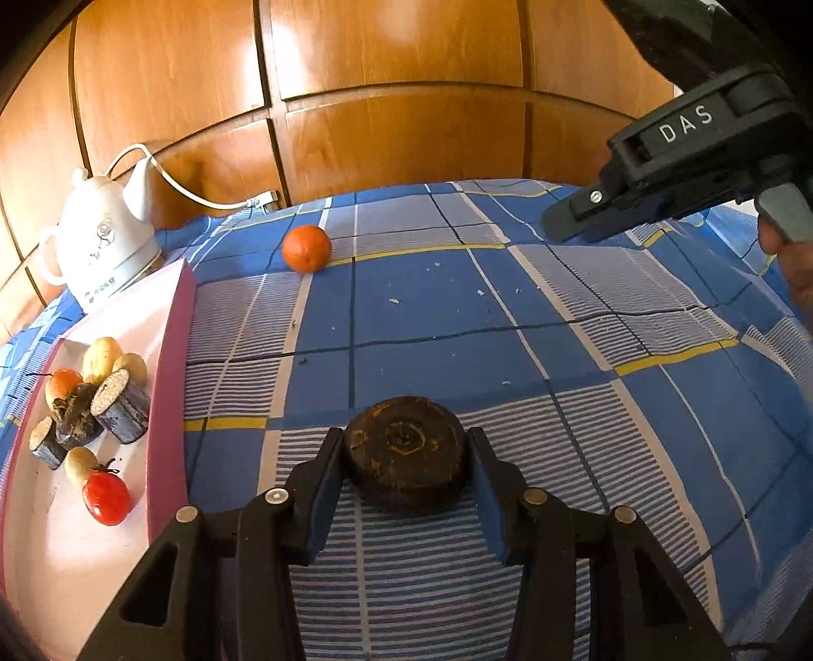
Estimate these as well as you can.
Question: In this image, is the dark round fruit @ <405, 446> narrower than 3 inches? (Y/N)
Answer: Y

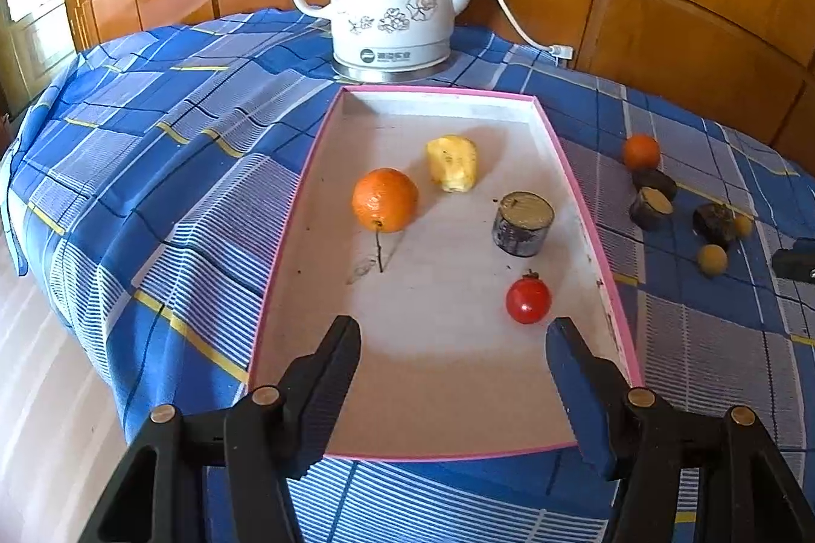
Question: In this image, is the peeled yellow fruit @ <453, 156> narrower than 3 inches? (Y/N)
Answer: Y

